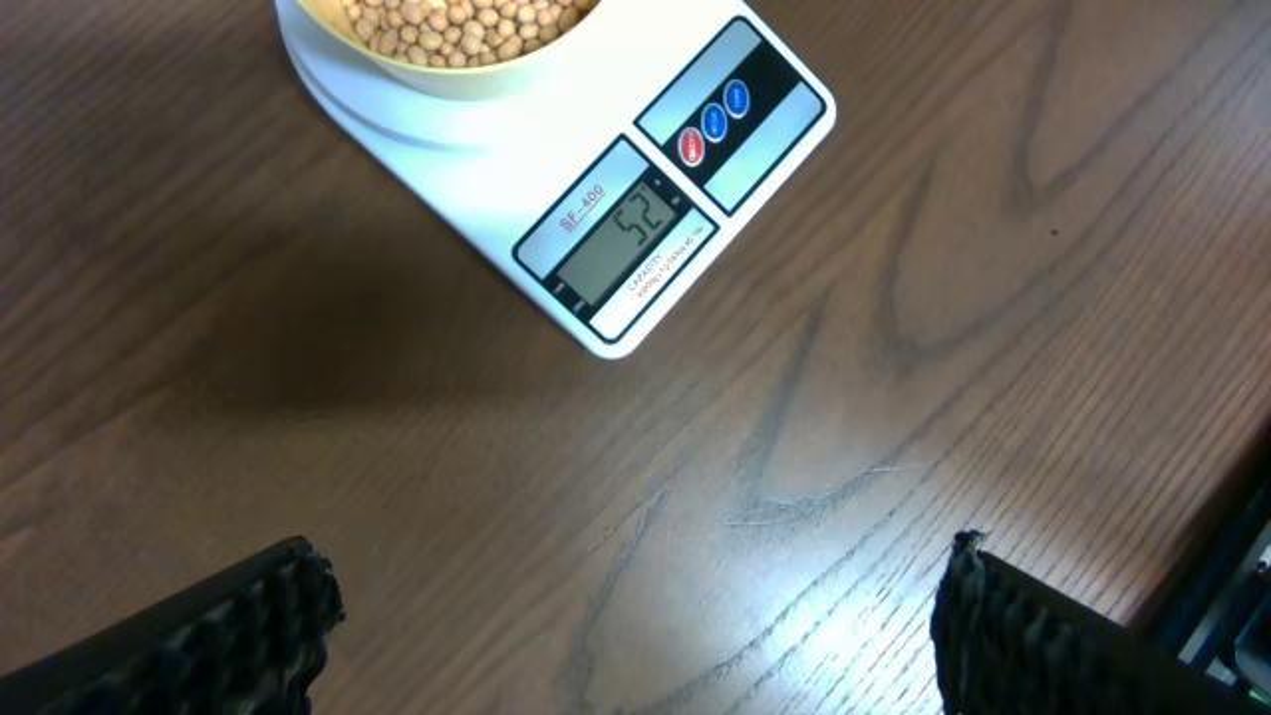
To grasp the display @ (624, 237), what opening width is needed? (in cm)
1.9 cm
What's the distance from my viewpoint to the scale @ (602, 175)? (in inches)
10.2 in
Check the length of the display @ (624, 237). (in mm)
52 mm
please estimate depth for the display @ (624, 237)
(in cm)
26.2 cm
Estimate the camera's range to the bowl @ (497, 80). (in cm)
22.0 cm
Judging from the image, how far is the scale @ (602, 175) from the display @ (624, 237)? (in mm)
26 mm
